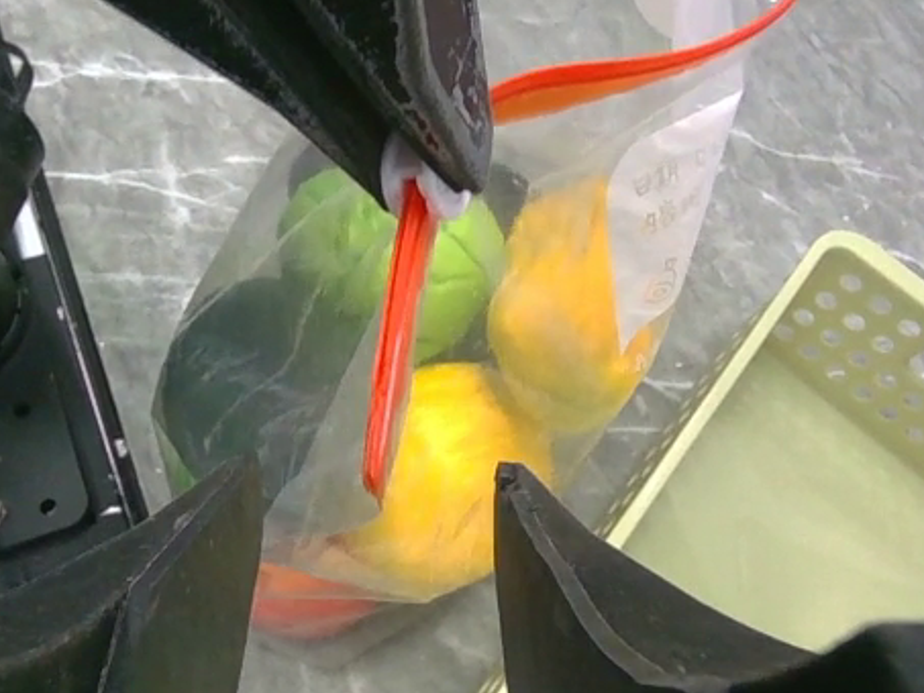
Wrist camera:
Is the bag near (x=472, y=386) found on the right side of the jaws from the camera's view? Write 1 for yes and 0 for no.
1
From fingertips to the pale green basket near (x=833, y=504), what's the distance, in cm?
~32.0 cm
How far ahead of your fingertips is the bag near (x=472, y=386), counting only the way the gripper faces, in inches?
~3.3 in
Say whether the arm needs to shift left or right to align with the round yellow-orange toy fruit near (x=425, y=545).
right
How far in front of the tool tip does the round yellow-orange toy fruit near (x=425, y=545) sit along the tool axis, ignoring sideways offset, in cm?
~4.4 cm
